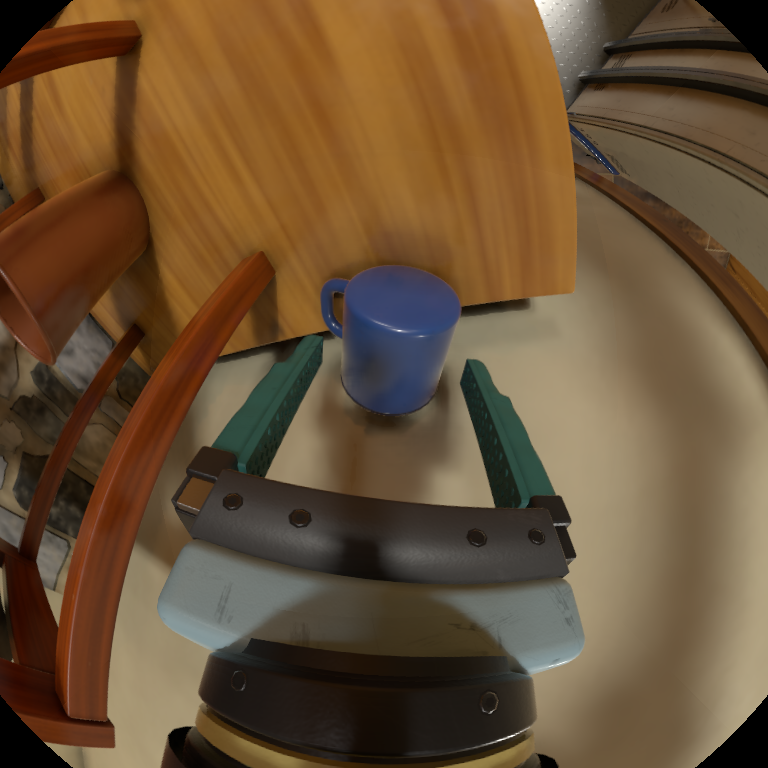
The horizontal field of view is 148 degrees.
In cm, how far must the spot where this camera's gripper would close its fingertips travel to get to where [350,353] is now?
3.9

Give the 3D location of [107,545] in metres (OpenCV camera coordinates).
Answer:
(-0.124, 0.072, 0.078)

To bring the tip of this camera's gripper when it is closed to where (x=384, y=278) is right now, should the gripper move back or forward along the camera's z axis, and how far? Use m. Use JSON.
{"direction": "forward", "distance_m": 0.021}

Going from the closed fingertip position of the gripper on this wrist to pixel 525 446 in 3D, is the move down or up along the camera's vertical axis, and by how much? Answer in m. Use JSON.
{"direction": "down", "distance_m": 0.037}

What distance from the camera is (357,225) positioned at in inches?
7.32

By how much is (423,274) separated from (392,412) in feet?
0.335

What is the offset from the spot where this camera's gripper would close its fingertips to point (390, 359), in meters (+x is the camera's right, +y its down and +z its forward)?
(-0.002, -0.001, 0.009)

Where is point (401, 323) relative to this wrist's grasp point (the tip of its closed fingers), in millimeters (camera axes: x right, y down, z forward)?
(4, -20, -6)

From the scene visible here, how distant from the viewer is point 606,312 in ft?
0.772

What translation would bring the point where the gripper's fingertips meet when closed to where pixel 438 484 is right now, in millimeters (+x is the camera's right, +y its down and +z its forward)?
(33, 84, 30)

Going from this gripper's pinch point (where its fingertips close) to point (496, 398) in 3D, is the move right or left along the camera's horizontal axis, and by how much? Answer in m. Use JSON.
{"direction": "right", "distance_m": 0.045}

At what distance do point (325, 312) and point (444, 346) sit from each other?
0.360 ft

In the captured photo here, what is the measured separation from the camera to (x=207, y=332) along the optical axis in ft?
0.512

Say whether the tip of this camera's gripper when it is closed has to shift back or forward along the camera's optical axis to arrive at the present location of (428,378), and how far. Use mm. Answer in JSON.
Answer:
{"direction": "forward", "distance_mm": 32}

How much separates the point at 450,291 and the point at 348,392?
0.349 ft

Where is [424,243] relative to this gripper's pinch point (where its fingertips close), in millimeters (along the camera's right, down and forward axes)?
(23, -84, 23)

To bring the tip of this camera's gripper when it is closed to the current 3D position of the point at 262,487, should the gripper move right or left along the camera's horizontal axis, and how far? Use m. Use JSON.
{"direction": "left", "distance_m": 0.032}

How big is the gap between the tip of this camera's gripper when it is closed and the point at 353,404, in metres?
0.115

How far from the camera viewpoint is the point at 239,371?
384mm

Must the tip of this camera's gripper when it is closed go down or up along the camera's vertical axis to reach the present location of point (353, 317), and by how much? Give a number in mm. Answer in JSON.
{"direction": "up", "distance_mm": 25}
